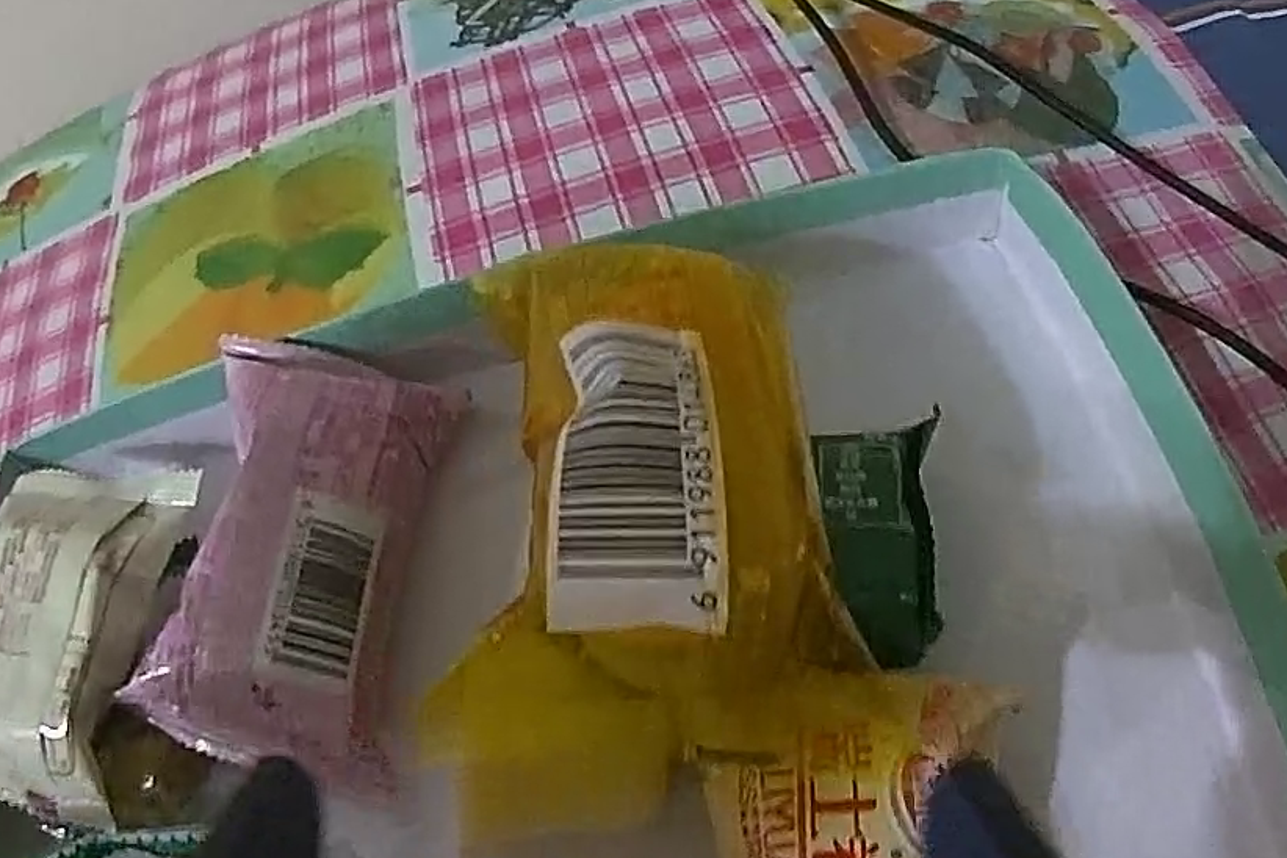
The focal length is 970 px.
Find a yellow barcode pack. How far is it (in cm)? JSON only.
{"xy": [661, 470], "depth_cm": 13.6}
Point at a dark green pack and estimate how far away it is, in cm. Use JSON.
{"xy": [872, 533], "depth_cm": 17.9}
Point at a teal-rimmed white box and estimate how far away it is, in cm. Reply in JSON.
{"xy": [1115, 329], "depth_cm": 19.4}
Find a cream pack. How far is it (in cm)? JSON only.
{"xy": [50, 642], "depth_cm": 18.7}
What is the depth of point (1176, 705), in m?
0.170
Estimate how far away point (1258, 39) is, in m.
0.258
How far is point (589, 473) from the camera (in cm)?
13.6
